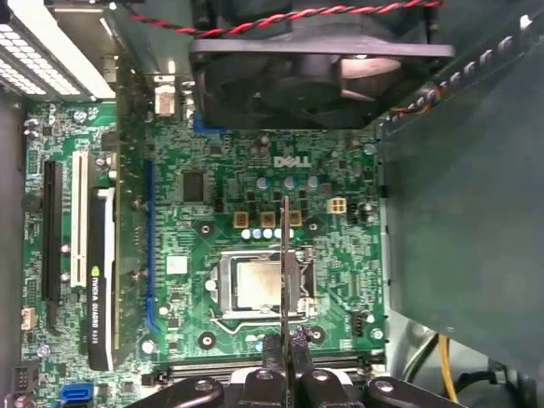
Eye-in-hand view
> Give me the direct distance from the spot at pixel (217, 137) to the CPU socket @ (259, 285).
a) 58mm b) 107mm
b
> From this vantage point, how far off is the CPU socket @ (259, 285)?
a) 249mm b) 59mm c) 96mm d) 155mm
a
> What's the range from the camera to the spot at pixel (217, 137)?
a) 260mm b) 959mm c) 499mm d) 135mm
a
> In terms of distance from the camera, by what margin does the spot at pixel (471, 384) exceed the spot at pixel (341, 111)?
a) 88mm b) 49mm
a
> How much distance separates the camera from the spot at pixel (319, 16)?
a) 240mm b) 120mm
b
> Estimate the distance that separates the spot at pixel (319, 16) and the spot at pixel (313, 102).
a) 54mm b) 100mm
a
> Can you estimate how far the spot at pixel (142, 11) is from the spot at pixel (471, 384)?
a) 515mm b) 322mm c) 1317mm d) 824mm
b
> What's the z-distance of the spot at pixel (313, 102) from the camera?
a) 172mm b) 103mm
a
